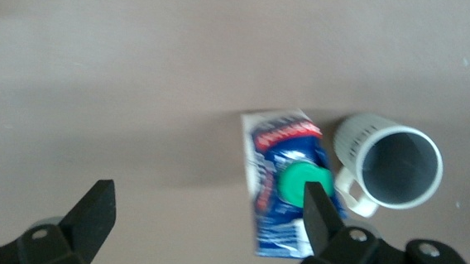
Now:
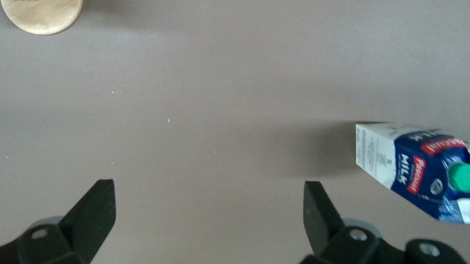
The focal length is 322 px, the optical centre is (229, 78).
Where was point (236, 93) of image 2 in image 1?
[86, 84]
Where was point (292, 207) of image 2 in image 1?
[174, 225]
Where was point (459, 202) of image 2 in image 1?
[294, 225]
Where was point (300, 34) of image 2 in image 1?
[158, 2]
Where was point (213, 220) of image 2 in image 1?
hidden
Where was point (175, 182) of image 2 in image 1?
[26, 199]
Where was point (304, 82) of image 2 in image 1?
[170, 63]
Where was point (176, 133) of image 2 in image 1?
[21, 139]
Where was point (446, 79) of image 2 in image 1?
[363, 45]
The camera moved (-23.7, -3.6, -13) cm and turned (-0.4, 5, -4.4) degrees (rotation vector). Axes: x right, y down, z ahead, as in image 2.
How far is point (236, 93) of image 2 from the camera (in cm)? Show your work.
Same point in image 1: (86, 84)
Lens distortion: small
Corrected for the turn = (86, 84) rotated by (0.4, -5, 4.4) degrees = (51, 69)
Parallax in x = 51 - 236 = -185 px
Pixels from centre = 51 - 229 = -178 px
Depth = (focal length * move right - pixels from centre * move ahead) / parallax = (322 * (-23.7) - (-178) * (-13)) / (-185) = (-7631.4 - 2314) / (-185) = -9945.4 / (-185) = 53.8 cm
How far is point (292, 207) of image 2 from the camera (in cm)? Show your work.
Same point in image 1: (174, 225)
Lens distortion: small
Corrected for the turn = (174, 225) rotated by (0.4, -5, 4.4) degrees = (133, 219)
Parallax in x = 133 - 292 = -159 px
Pixels from centre = 133 - 229 = -96 px
Depth = (focal length * move right - pixels from centre * move ahead) / parallax = (322 * (-23.7) - (-96) * (-13)) / (-159) = (-7631.4 - 1248) / (-159) = -8879.4 / (-159) = 55.8 cm
